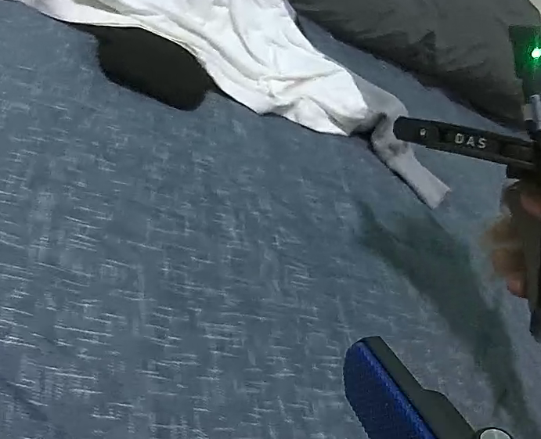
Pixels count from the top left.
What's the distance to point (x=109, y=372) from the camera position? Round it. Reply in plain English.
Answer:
Measured from the camera, point (x=109, y=372) is 20cm away.
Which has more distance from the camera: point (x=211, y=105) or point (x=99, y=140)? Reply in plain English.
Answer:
Depth comparison of point (x=99, y=140) and point (x=211, y=105): the farther is point (x=211, y=105).
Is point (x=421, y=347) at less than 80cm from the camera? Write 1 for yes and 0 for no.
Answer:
1
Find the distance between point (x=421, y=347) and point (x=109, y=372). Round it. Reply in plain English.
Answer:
The direct distance between point (x=421, y=347) and point (x=109, y=372) works out to 23cm.
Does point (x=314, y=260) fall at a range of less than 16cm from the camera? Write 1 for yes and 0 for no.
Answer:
0
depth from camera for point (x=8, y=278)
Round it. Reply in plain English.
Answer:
From the viewpoint of this photo, point (x=8, y=278) is 20cm away.
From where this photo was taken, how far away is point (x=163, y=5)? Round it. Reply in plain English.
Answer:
The camera sees point (x=163, y=5) at a depth of 46cm.
